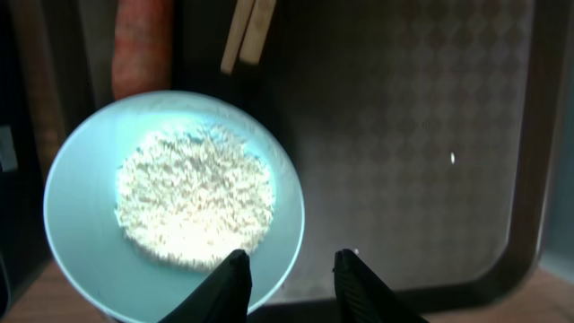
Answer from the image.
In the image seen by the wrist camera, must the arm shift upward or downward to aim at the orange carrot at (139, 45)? Up.
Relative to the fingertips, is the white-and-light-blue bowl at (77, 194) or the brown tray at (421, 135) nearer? The white-and-light-blue bowl.
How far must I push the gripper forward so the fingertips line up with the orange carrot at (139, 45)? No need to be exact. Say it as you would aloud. Seventy-nine millimetres.
